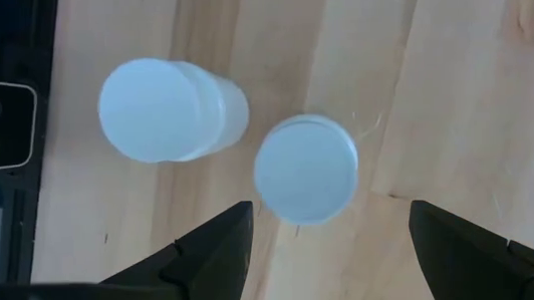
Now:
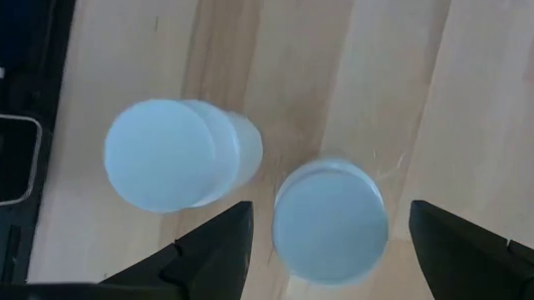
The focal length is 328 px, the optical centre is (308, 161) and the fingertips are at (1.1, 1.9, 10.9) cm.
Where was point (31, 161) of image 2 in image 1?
[31, 126]
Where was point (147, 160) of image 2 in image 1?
[139, 114]
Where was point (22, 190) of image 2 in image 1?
[25, 155]
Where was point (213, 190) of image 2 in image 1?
[200, 142]
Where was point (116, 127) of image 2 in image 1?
[110, 86]
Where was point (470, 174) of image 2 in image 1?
[443, 132]
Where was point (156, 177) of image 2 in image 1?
[148, 130]
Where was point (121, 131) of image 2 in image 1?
[114, 88]
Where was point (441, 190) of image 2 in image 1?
[416, 148]
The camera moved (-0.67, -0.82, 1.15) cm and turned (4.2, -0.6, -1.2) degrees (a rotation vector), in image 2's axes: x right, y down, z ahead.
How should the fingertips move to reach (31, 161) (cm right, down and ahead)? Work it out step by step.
Match in image 1: (31, 126)
Lens distortion: small
Corrected for the turn = (31, 126) rotated by (-4.2, 0.6, 1.2) degrees = (39, 145)
Disparity in y = 145 - 161 = -16 px
Pixels from centre = 145 - 161 = -16 px
Depth = (focal length * move down - pixels from centre * move ahead) / disparity = (328 * (-0.82) - (-16) * 1.15) / (-16) = (-268.96 - (-18.4)) / (-16) = -250.56 / (-16) = 15.7 cm
Right of the camera: about -13.5 cm
Down from the camera: about 0.0 cm
Offset = (right, down, depth) - fingertips = (-13.5, 0.0, 15.7) - (1.1, 1.9, 10.9) = (-14.6, -1.9, 4.8) cm
Would the fingertips close on that exact spot? no
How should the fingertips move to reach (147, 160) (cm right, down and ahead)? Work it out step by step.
Match in image 1: (139, 114)
Lens distortion: small
Corrected for the turn = (139, 114) rotated by (-4.2, 0.6, 1.2) degrees = (145, 135)
Disparity in y = 135 - 160 = -25 px
Pixels from centre = 135 - 161 = -26 px
Depth = (focal length * move down - pixels from centre * move ahead) / disparity = (328 * (-0.82) - (-26) * 1.15) / (-25) = (-268.96 - (-29.9)) / (-25) = -239.06 / (-25) = 9.6 cm
Right of the camera = (x - centre x) * depth / focal length = (147 - 308) * 9.6 / 328 = -4.7 cm
Down from the camera = (y - centre y) * depth / focal length = (160 - 161) * 9.6 / 328 = 0.0 cm
Offset = (right, down, depth) - fingertips = (-4.7, 0.0, 9.6) - (1.1, 1.9, 10.9) = (-5.8, -1.9, -1.3) cm
Would the fingertips close on that exact spot? no
